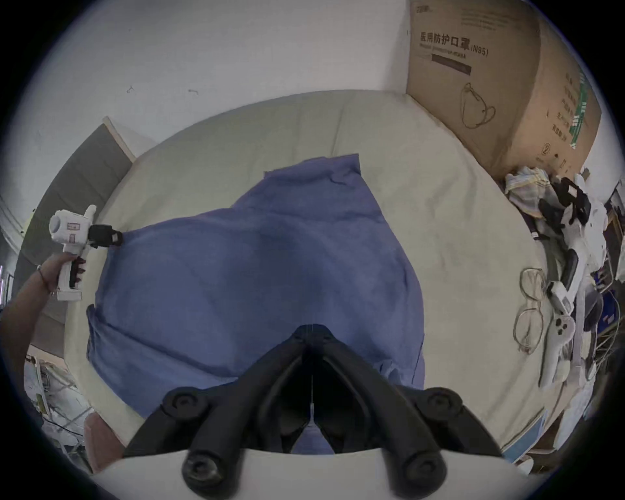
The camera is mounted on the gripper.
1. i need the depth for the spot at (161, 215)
31.2 centimeters
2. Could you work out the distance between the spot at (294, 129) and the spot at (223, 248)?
33.6 centimeters
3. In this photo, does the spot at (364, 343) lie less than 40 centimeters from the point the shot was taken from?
yes
